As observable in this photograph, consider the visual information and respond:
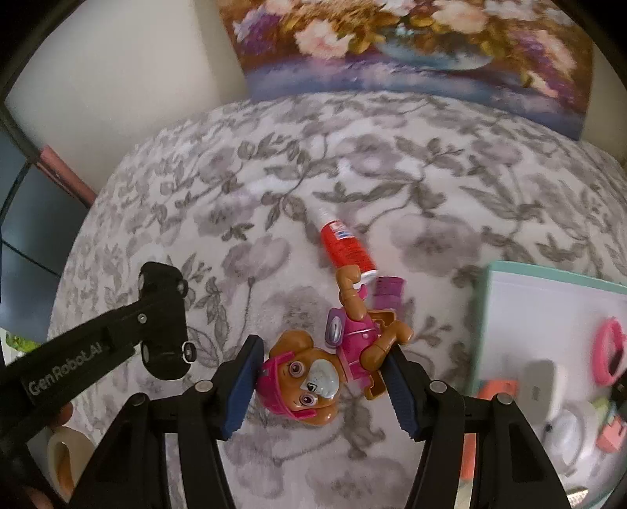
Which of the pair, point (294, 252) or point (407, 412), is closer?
point (407, 412)

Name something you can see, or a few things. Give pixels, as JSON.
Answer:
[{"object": "mint-rimmed white tray", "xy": [549, 298]}]

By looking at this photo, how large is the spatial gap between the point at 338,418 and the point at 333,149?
0.257m

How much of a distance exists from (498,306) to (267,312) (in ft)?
0.593

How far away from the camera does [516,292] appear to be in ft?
0.458

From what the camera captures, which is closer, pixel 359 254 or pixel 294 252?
pixel 359 254

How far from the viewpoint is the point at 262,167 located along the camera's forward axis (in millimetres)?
257

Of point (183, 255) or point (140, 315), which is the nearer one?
point (140, 315)

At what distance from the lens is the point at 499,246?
15.9 cm

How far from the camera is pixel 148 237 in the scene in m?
0.271

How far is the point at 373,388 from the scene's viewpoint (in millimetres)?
108

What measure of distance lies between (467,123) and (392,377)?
1.019 ft

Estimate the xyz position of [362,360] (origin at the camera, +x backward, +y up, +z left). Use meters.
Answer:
(-0.100, -0.037, -0.020)

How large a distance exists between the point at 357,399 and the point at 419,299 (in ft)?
0.274

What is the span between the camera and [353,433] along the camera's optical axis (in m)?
0.140

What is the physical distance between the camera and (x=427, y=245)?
6.94 inches

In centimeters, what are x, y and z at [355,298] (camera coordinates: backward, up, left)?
(-11.4, -1.1, -1.8)

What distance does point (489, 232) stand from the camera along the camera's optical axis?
0.166m
